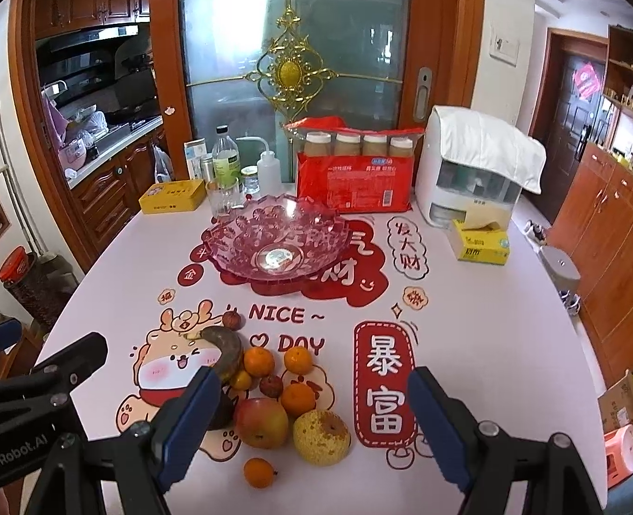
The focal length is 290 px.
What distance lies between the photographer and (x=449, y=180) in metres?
0.59

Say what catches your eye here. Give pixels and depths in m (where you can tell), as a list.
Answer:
- yellow tissue box (481, 246): 0.558 m
- spotted yellow pear (321, 436): 0.269 m
- empty pink glass bowl (277, 246)
- red apple (260, 422): 0.280 m

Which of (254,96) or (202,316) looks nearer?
(202,316)

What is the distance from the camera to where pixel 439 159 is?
0.56m

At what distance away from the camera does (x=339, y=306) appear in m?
0.48

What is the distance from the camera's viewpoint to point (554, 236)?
1.71 meters

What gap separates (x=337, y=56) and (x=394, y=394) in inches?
30.22

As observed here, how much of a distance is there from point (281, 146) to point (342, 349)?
0.63 m

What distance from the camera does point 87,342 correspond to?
0.337 ft

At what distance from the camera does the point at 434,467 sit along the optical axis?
278 mm

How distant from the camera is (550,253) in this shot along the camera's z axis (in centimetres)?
118.4

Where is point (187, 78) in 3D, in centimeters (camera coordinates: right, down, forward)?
(-36.9, -53.7, 65.4)

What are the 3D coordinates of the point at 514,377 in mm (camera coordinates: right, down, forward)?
(346, 194, 373)

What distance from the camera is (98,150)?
1.19 m

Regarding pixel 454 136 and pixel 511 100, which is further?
pixel 511 100

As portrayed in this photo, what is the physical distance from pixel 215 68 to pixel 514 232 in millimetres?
978

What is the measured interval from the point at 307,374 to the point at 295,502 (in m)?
0.19

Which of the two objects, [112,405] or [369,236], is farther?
[369,236]
